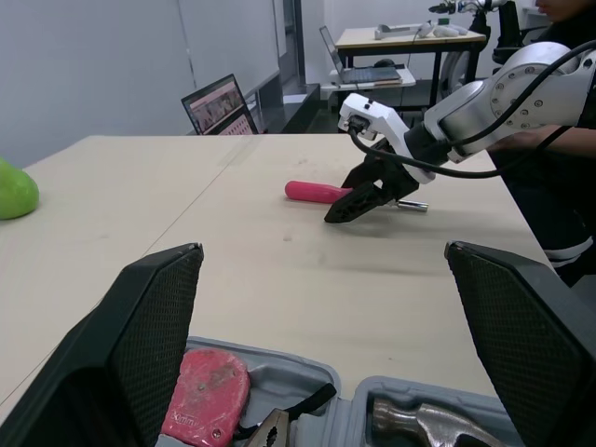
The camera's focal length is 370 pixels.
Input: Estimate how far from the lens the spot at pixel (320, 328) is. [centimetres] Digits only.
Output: 28.3
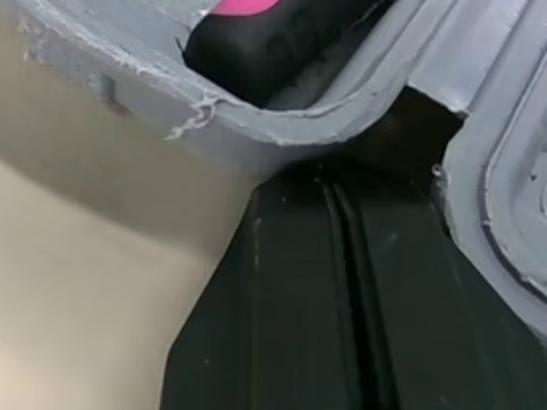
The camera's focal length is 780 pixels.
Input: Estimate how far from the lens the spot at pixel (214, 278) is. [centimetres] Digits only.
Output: 7.9
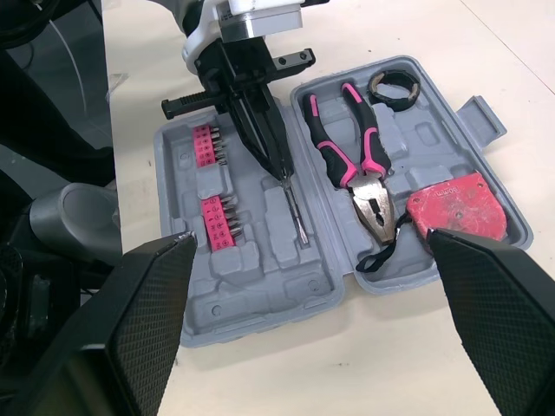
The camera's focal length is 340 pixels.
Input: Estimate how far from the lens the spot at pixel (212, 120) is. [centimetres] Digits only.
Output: 31.2
